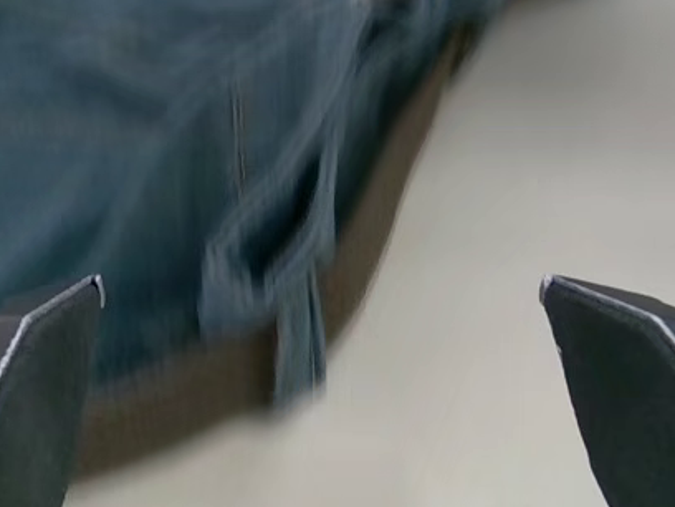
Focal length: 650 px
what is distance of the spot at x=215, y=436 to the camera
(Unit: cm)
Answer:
17.1 centimetres
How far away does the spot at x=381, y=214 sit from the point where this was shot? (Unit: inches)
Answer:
8.2 inches
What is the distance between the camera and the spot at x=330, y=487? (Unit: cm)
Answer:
16.0 centimetres
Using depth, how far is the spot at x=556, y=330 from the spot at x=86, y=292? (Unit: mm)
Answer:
71 millimetres
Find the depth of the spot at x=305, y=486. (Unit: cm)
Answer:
16.0 centimetres
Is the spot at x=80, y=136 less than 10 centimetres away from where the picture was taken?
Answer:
No
